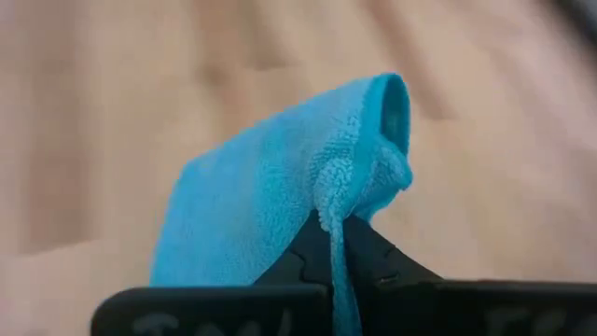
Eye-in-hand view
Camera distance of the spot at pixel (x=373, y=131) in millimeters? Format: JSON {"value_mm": 110}
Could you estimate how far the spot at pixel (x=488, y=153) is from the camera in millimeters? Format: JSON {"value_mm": 258}
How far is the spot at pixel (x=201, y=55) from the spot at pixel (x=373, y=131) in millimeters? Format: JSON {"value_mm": 212}
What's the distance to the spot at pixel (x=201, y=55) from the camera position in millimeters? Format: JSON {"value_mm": 266}
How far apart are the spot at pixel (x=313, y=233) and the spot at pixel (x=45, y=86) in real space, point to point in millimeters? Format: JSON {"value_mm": 269}
